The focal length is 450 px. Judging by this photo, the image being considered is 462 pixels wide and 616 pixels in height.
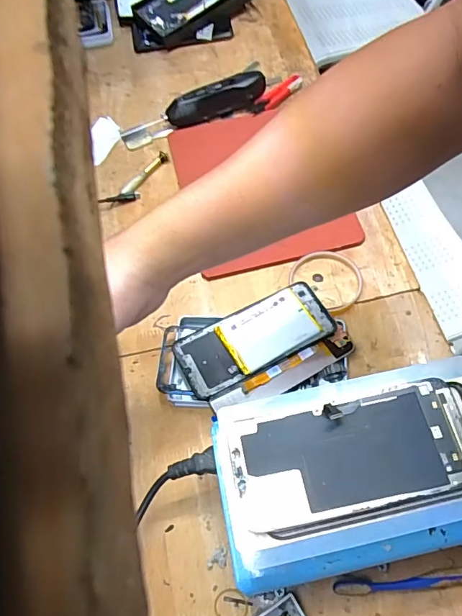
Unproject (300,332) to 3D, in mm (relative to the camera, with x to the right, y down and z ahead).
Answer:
(72, 26, 455)

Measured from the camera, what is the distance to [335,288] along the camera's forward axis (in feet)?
1.686

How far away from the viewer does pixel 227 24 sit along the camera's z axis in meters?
0.764

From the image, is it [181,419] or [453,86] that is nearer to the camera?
[453,86]

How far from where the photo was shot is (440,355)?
45.6 centimetres

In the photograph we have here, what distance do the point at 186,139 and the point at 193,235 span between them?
0.402m

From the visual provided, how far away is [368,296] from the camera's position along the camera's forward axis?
0.508 metres

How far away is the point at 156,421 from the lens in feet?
1.469

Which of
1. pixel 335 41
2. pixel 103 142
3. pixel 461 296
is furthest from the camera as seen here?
pixel 335 41

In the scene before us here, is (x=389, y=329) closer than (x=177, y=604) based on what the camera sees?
No

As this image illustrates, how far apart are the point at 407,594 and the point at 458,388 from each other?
0.632 ft

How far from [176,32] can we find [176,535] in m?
0.707

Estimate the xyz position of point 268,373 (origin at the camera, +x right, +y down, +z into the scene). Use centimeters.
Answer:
(3.8, 6.7, 44.3)

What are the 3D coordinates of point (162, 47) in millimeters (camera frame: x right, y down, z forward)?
(-99, -387, 737)

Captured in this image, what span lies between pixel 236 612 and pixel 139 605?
0.272 feet

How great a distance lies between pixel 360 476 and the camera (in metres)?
0.271

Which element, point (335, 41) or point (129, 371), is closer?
point (129, 371)

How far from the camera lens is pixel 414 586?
338 mm

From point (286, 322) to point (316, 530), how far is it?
233 mm

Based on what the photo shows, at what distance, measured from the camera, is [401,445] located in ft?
0.918

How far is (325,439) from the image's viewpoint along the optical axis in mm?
288

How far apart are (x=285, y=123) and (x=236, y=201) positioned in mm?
58

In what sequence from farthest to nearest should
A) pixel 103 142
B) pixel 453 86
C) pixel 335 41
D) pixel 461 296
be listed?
pixel 335 41 → pixel 461 296 → pixel 103 142 → pixel 453 86
